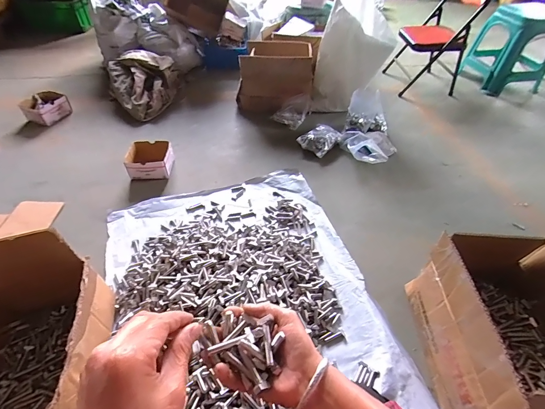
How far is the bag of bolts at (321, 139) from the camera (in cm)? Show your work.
Endpoints: (304, 149), (329, 126)
Real size ≈ 14.9 cm
Apparent size = √((329 - 304)² + (149 - 126)²) = 34 px
Focal length ≈ 300 px
Depth = focal length · real size / apparent size = 300 · 14.9 / 34 = 131.5 cm
